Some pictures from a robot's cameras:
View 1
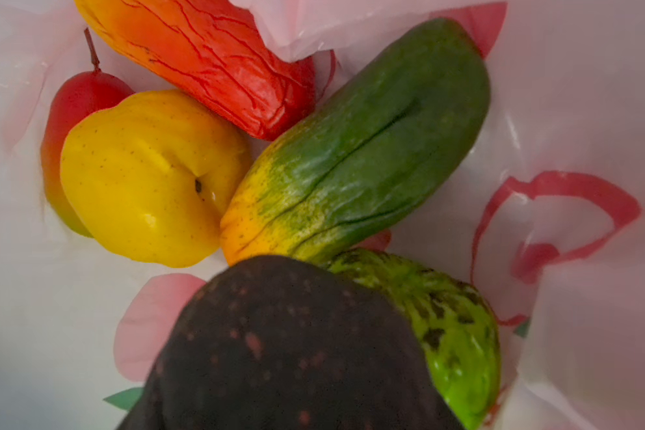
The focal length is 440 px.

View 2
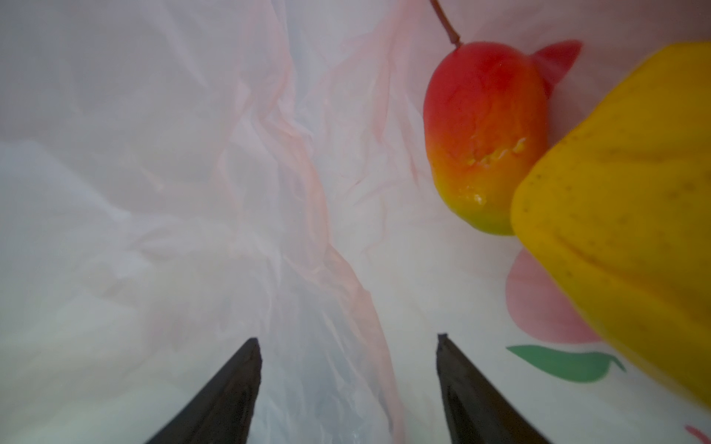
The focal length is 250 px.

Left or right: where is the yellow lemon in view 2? Right
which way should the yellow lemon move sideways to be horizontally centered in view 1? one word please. Right
